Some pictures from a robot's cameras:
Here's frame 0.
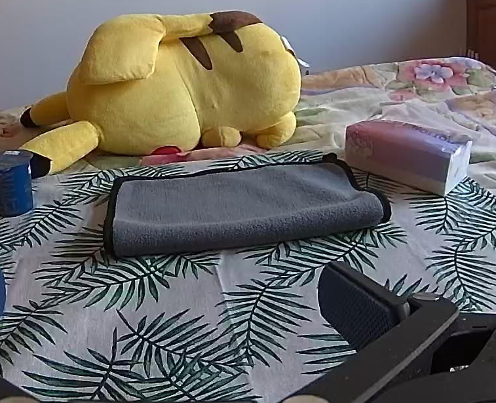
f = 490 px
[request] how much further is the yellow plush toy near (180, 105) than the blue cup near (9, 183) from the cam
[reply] Around 22.1 cm.
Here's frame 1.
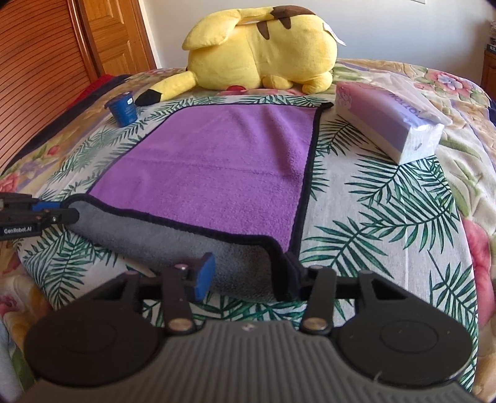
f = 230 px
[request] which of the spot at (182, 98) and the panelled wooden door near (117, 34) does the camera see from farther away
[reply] The panelled wooden door near (117, 34).
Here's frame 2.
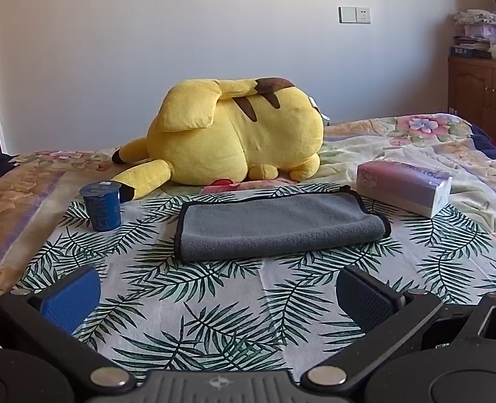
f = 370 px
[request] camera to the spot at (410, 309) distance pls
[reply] Around 8.8 cm.
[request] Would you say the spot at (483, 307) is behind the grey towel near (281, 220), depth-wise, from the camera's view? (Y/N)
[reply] N.
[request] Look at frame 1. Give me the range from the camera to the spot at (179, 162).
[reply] Around 28.1 cm.
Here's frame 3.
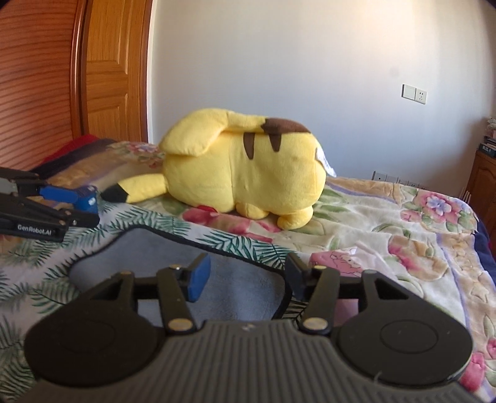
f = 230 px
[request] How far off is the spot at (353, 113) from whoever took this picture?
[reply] Around 120.8 cm.
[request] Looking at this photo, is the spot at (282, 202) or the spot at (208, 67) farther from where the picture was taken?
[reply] The spot at (208, 67).
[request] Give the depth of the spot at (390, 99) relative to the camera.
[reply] Around 107.9 cm.
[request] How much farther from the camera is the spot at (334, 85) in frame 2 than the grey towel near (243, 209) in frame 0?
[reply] 122.5 cm.
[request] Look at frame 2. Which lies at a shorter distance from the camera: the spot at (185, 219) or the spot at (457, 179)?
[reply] The spot at (185, 219).
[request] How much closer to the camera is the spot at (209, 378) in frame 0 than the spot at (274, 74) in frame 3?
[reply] 94.0 cm.
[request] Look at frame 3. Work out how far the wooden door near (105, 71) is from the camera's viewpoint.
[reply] Around 112.4 cm.
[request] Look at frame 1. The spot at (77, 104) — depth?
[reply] Around 60.2 cm.
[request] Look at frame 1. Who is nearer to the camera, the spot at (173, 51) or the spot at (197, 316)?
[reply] The spot at (197, 316).
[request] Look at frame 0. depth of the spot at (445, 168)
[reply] Around 54.9 cm.
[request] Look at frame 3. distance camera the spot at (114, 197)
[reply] Around 46.0 cm.
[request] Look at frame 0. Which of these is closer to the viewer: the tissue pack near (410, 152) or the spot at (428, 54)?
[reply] The tissue pack near (410, 152).
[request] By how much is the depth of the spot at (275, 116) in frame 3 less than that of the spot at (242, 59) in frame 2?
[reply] 27.0 cm.
